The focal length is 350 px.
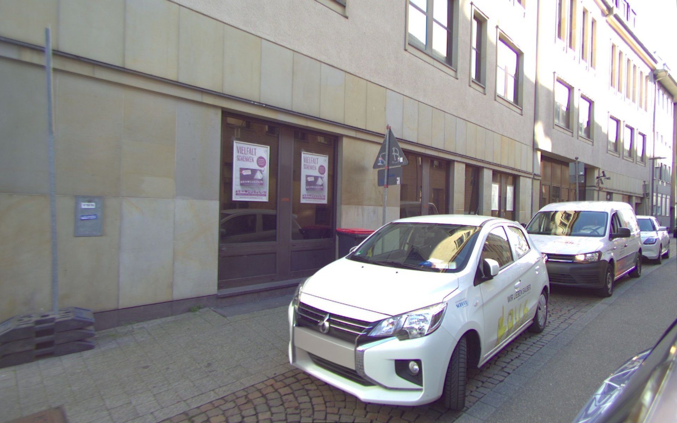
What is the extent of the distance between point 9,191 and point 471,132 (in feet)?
32.4

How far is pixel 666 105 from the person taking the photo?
27.9 metres

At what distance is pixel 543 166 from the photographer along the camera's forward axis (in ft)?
49.6

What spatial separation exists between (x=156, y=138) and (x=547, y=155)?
1619 cm

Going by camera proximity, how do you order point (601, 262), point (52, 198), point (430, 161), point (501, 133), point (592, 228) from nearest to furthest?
point (52, 198) < point (601, 262) < point (592, 228) < point (430, 161) < point (501, 133)

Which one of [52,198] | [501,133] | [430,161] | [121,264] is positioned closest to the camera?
[52,198]

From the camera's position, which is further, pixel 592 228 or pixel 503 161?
pixel 503 161

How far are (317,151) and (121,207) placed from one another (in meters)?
3.30

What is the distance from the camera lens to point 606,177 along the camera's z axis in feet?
63.5

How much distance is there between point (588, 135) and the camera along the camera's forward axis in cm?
1708

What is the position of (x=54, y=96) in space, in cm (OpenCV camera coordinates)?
(-277, -106, 346)

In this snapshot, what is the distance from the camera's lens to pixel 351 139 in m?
6.75

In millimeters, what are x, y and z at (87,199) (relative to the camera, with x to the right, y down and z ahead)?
(-2766, -88, 3928)

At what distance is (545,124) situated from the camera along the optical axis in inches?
546

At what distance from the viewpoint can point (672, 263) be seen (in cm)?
1035

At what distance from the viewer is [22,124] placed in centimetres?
354

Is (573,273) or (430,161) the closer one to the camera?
(573,273)

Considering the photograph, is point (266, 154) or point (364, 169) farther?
point (364, 169)

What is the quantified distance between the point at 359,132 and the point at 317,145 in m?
0.98

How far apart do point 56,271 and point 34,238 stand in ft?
1.30

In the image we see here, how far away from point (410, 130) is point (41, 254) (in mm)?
6835

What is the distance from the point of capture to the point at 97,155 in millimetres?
3991

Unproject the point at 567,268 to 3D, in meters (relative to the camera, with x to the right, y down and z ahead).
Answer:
(4.17, 1.04, 6.25)
